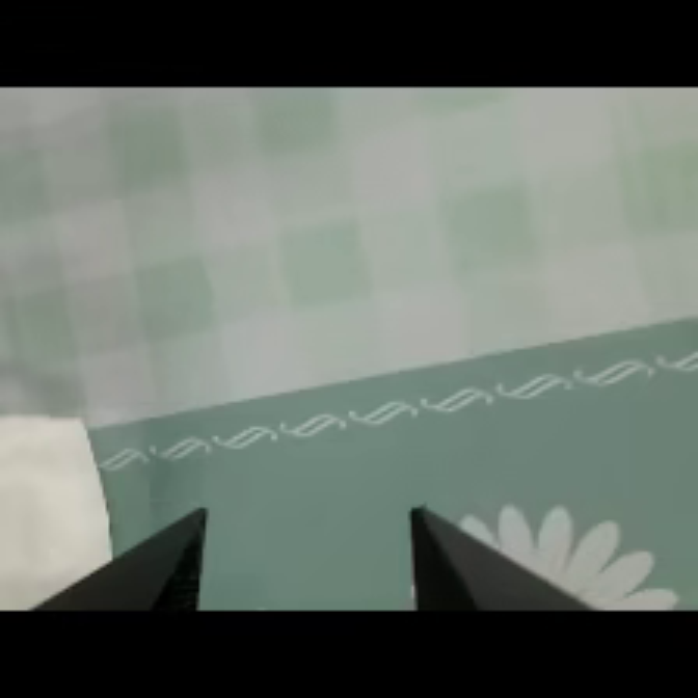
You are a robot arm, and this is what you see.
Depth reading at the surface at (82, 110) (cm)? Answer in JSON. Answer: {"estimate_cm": 38.5}
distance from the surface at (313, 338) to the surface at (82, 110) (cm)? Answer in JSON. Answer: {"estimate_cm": 17.7}
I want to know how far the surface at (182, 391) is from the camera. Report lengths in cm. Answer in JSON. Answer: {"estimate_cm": 37.1}
